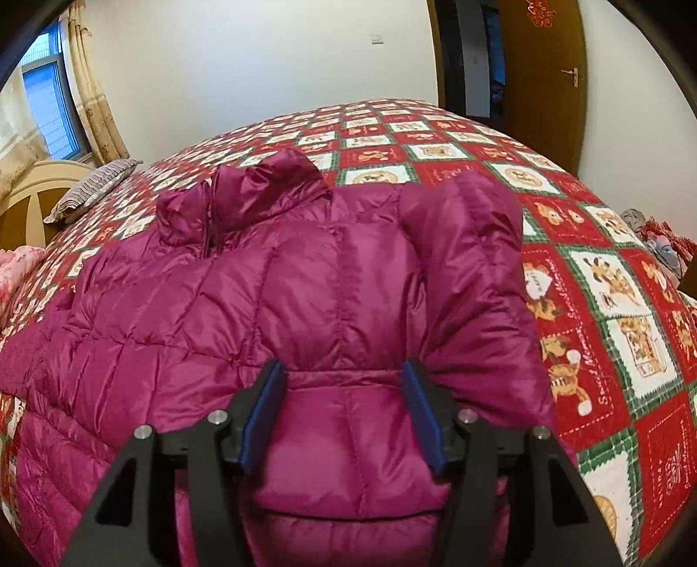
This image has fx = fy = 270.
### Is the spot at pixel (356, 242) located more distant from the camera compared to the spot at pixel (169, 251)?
No

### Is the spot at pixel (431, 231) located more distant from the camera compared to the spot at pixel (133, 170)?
No

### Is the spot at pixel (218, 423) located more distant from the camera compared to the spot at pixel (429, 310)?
No

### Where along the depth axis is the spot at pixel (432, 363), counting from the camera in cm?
10.8 centimetres

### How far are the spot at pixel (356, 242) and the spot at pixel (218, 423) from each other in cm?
11.5 centimetres

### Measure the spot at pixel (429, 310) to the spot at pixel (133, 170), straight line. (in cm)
177.0 centimetres

